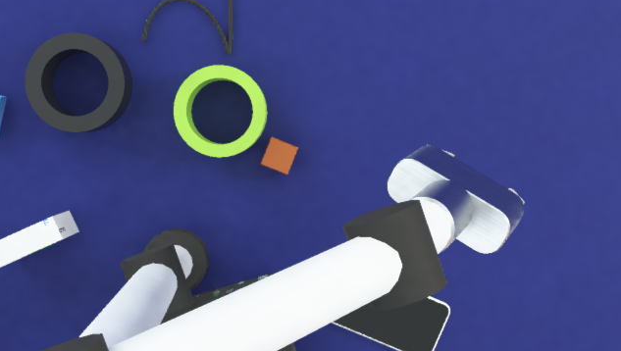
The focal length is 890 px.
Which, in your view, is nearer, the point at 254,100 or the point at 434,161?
the point at 434,161

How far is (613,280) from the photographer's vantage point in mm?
1079

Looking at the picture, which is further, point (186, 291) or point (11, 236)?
point (11, 236)

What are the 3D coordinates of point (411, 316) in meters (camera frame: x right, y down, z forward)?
(0.122, 0.171, 1.070)

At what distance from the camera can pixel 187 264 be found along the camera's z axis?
3.277ft

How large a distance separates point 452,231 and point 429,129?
0.390 metres

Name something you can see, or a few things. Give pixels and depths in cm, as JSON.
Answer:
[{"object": "box", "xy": [31, 239], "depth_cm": 99.3}, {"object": "cube", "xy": [279, 155], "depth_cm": 103.2}]

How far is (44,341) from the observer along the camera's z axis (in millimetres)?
1075

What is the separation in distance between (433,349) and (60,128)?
51.1 cm

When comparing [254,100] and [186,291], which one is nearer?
[186,291]

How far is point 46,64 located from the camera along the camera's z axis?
1.011m

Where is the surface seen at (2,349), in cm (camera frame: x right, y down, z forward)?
(-37.3, 21.1, 107.5)

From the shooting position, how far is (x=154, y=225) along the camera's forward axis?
3.508ft

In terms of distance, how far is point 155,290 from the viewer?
75.5 centimetres

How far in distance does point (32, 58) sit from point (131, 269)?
0.948ft

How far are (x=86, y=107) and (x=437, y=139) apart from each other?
1.379 ft

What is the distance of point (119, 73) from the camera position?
3.318ft

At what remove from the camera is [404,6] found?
41.69 inches
